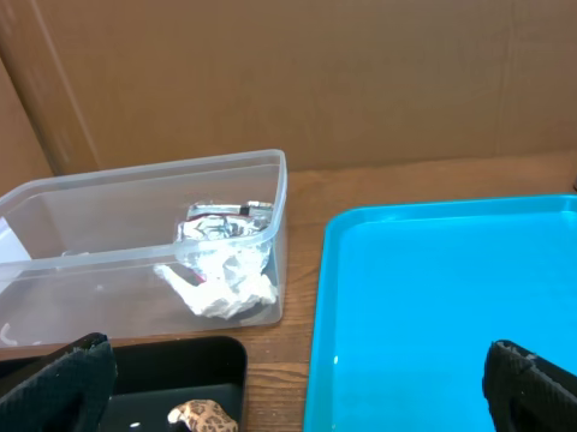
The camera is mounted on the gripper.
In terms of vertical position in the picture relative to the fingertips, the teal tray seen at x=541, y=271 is further up.
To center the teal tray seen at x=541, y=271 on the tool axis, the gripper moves 21 centimeters to the right and 12 centimeters down.
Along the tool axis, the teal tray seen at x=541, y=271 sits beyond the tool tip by 22 centimeters.
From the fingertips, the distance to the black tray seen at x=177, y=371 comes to 22 centimeters.
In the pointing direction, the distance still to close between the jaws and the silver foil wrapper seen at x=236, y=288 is 18 centimeters.
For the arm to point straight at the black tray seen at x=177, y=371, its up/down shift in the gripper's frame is 15 centimeters down.
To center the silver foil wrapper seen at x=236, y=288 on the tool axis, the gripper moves 5 centimeters to the left and 11 centimeters down.
